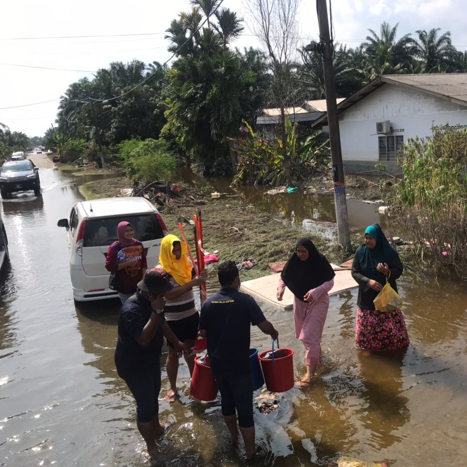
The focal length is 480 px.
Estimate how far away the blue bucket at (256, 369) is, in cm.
396.9
